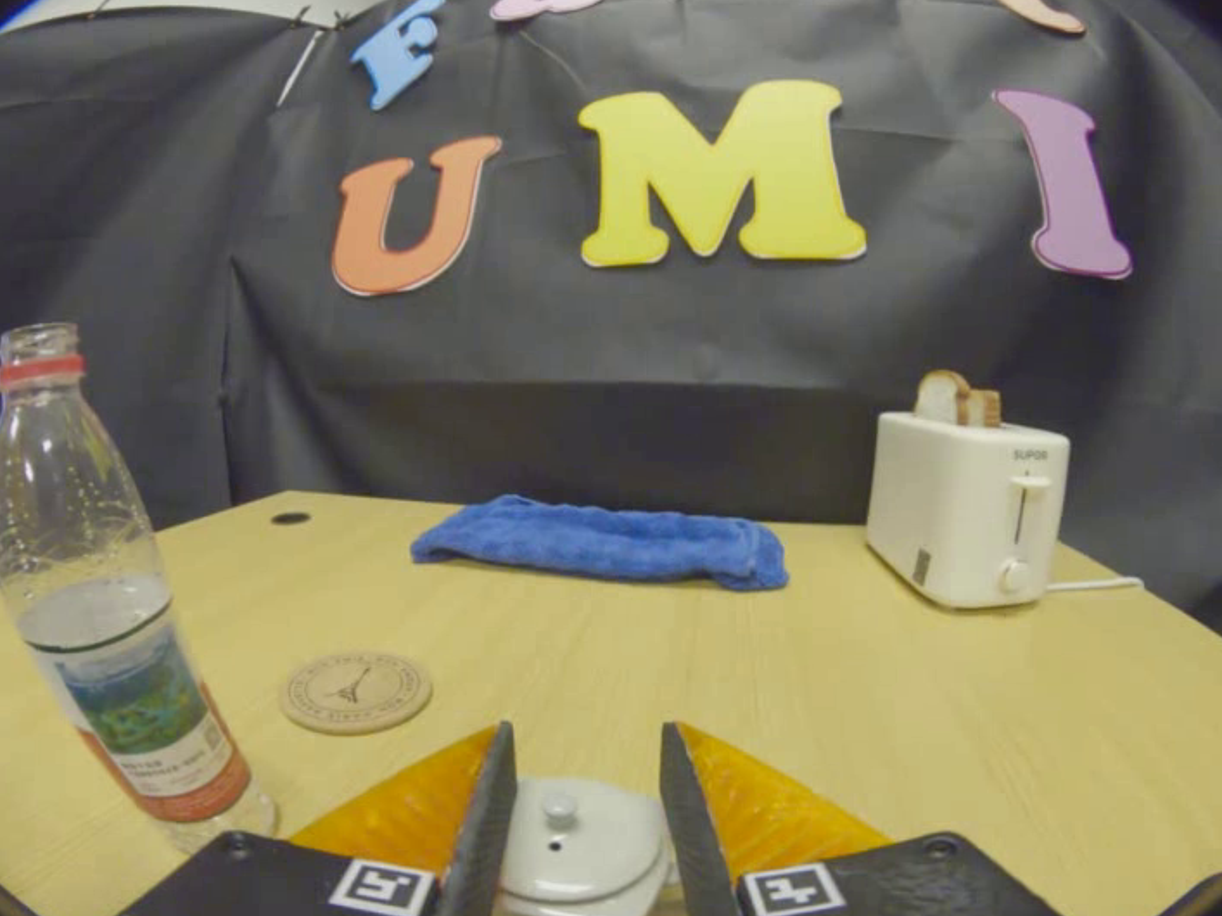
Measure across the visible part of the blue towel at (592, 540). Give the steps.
Real size ≈ 36.4 cm
Endpoints: (436, 526), (782, 557)
Size in the image = √((782 − 436)² + (557 − 526)²) = 347 px
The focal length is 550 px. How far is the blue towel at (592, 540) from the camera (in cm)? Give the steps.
Depth = focal length × real size / size in the image = 550 × 36.4 / 347 = 57.7 cm
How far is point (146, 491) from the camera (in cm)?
78.6
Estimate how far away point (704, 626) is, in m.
0.397
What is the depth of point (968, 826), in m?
0.155
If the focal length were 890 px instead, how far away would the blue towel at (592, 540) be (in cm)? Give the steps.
Depth = focal length × real size / size in the image = 890 × 36.4 / 347 = 93.4 cm
